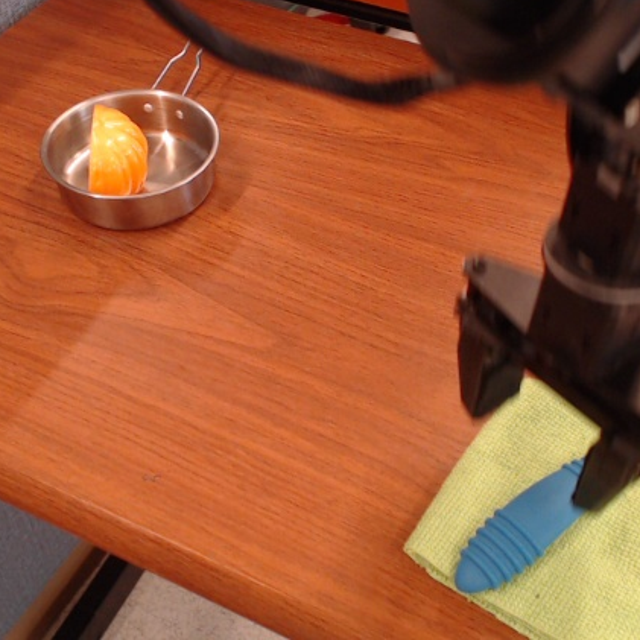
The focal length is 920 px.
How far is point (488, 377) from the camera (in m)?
0.350
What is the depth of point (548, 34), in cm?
16.6
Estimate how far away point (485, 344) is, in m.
0.335
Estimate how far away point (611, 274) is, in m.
0.268
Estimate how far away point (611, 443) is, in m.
0.307
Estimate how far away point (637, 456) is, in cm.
30.0
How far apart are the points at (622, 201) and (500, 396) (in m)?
0.138
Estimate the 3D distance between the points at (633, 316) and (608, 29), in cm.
14.2
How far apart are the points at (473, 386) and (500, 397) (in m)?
0.021
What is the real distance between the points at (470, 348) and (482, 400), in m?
0.028
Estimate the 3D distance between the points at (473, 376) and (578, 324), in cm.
6.8
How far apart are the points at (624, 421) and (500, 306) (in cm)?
5.6
